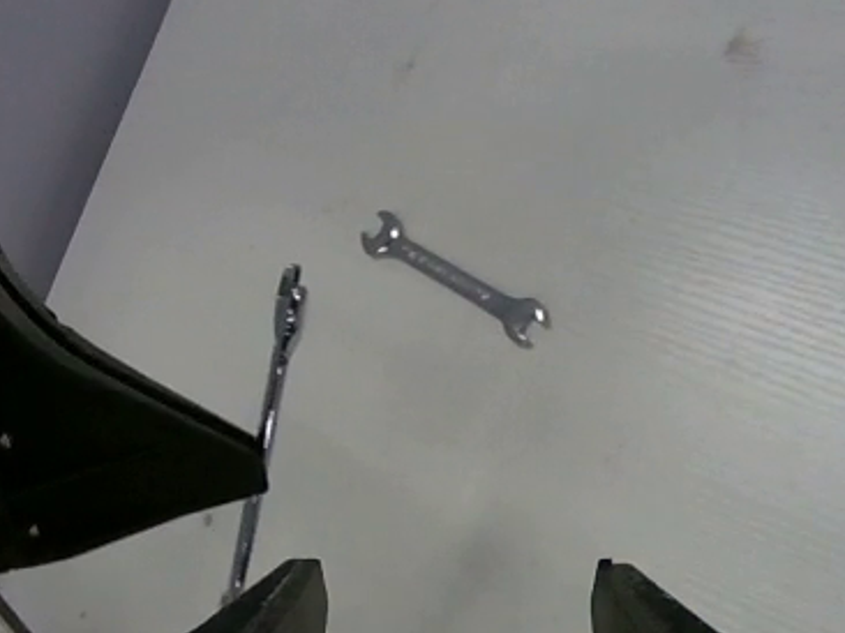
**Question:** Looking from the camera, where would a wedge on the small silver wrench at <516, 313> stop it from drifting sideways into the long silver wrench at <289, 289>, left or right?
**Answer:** Left.

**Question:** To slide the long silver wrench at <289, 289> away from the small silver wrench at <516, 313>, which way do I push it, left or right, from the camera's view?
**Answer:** Left.

